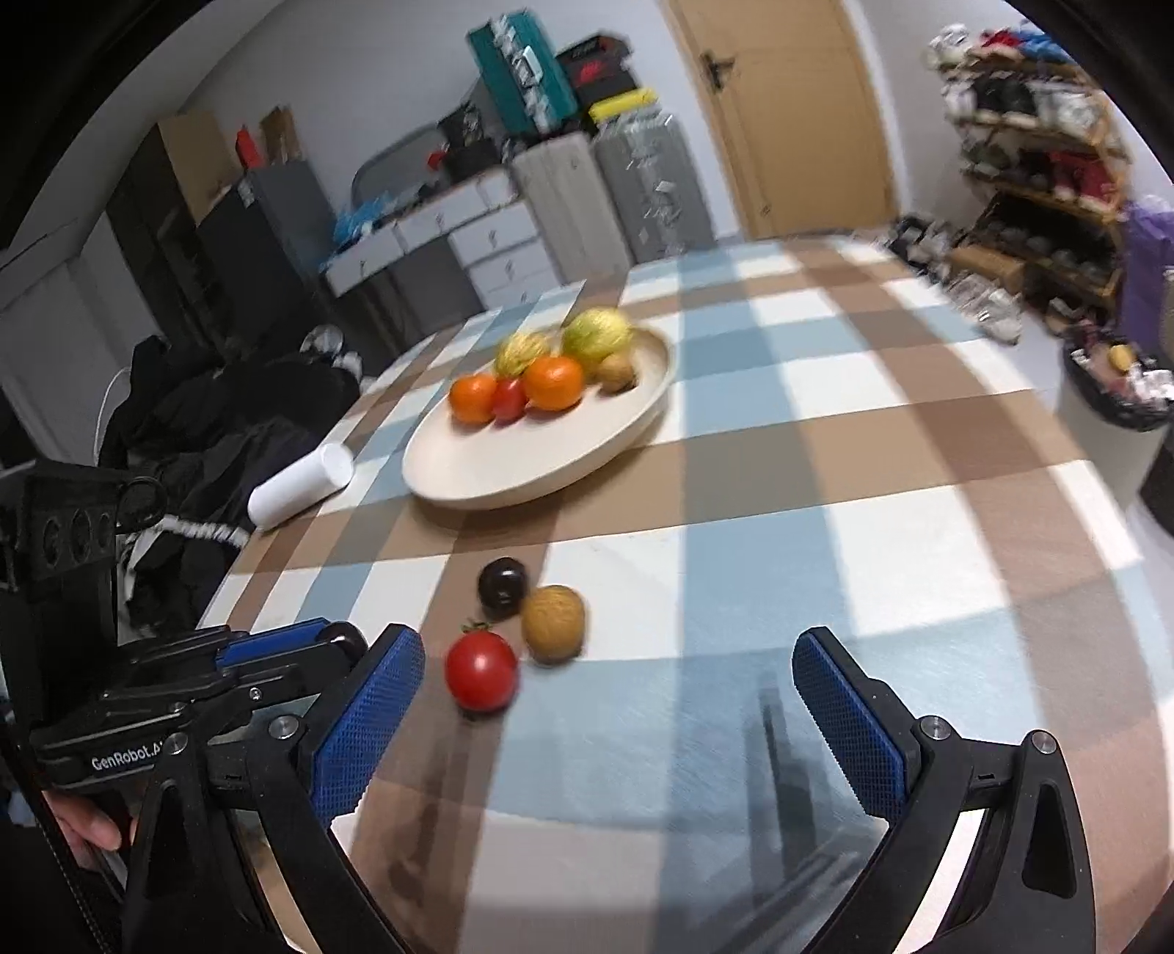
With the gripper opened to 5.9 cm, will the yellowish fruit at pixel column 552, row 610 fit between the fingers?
yes
